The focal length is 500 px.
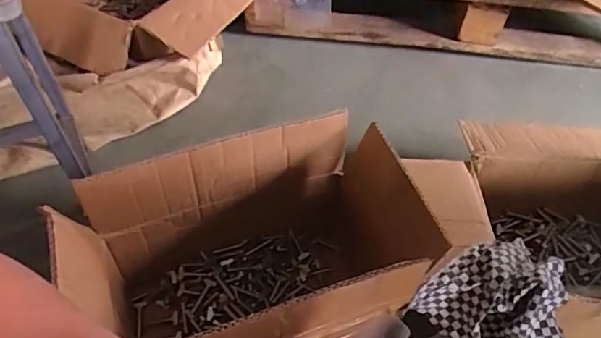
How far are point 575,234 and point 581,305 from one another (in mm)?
260

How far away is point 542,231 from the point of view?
31.83 inches

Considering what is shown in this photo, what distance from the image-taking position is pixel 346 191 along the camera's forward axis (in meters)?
0.747

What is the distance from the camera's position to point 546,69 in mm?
1189

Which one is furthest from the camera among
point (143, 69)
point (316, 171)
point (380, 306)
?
point (143, 69)

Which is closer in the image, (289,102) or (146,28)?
(146,28)

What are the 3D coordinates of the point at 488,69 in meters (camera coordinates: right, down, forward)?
(0.450, -0.239, 1.183)

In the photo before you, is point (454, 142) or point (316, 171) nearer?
point (316, 171)

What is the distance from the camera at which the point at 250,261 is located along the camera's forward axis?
2.583ft

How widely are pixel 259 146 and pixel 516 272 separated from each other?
0.357 m

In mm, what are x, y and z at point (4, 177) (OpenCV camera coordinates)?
(-500, 16, 892)

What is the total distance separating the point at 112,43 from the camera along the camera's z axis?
102.9 centimetres

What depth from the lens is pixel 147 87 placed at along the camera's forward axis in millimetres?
1041

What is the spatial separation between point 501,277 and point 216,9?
0.788 metres

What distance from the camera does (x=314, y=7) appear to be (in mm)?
1166

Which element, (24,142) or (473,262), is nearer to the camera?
(473,262)

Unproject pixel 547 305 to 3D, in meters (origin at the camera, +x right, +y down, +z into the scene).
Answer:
(0.301, 0.166, 0.582)

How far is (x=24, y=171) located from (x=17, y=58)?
44.0 cm

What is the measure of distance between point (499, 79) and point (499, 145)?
0.427 meters

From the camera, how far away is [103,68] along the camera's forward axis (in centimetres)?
107.7

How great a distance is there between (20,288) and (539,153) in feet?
2.362

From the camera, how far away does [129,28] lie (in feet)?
3.250

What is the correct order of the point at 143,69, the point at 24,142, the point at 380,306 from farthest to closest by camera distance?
1. the point at 143,69
2. the point at 24,142
3. the point at 380,306
